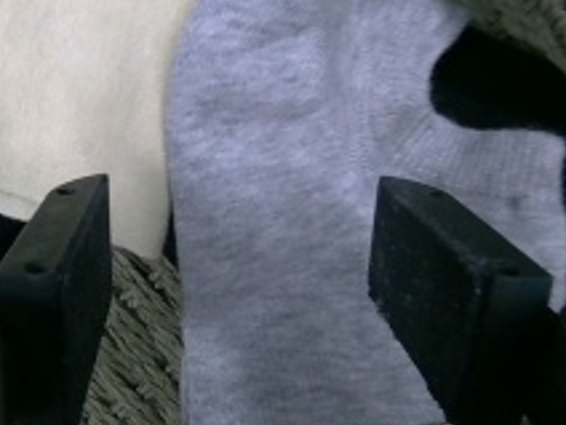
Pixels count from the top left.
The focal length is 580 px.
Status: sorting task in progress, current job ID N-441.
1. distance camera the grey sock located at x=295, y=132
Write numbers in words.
one hundred twenty millimetres
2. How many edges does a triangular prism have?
Nine
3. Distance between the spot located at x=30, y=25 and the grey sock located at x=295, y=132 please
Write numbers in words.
fifty-nine millimetres
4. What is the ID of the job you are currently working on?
N-441
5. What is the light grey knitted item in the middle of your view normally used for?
Wearing on a foot
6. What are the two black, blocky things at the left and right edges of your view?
Your gripper's fingers
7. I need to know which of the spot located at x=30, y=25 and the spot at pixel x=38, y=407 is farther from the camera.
the spot located at x=30, y=25
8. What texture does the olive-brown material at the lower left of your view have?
It has a chunky, ridged texture that looks knitted or woven.
